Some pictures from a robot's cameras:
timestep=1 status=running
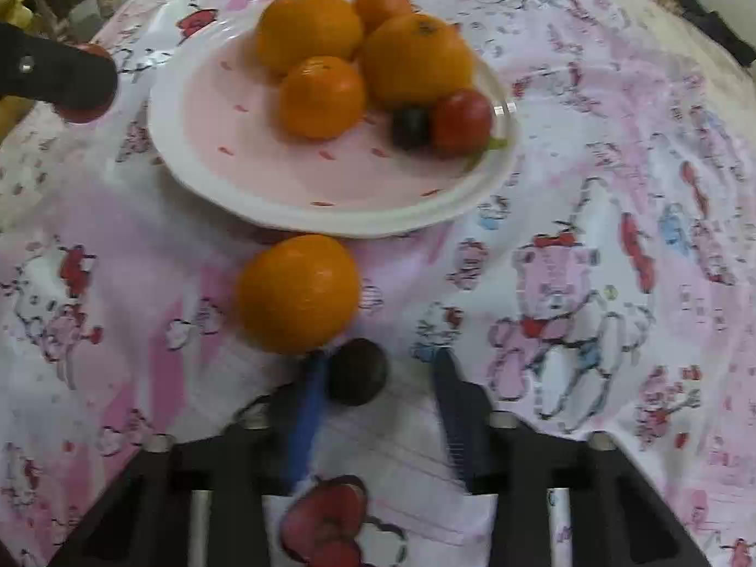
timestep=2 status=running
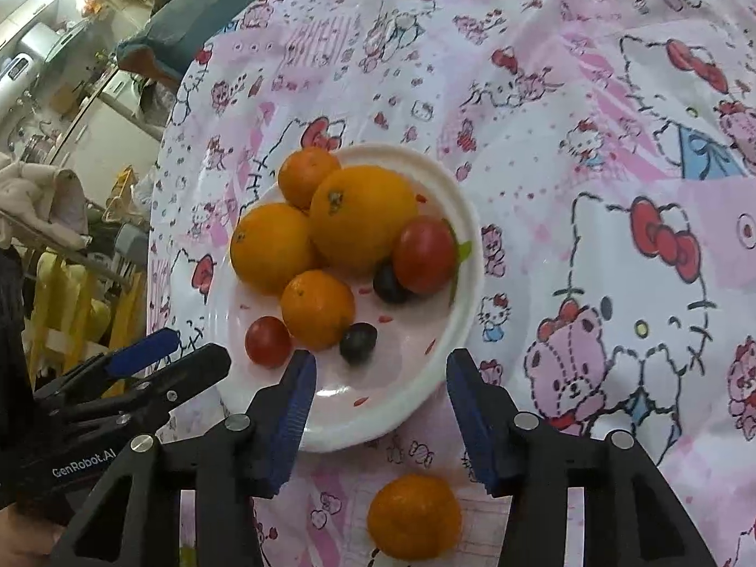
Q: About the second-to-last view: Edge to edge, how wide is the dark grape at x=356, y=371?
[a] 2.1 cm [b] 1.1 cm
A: a
